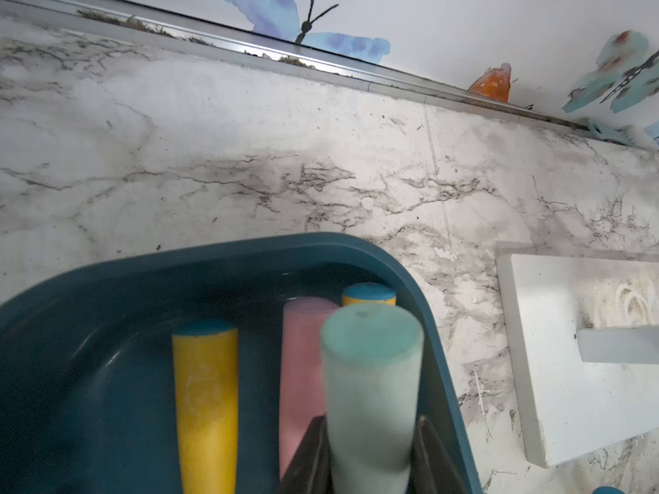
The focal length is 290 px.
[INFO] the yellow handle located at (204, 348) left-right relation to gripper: left
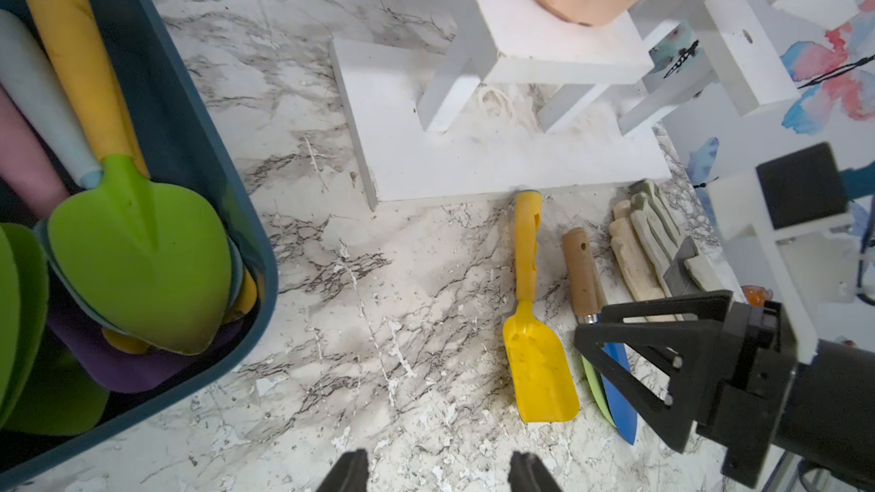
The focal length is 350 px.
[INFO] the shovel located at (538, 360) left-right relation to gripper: right
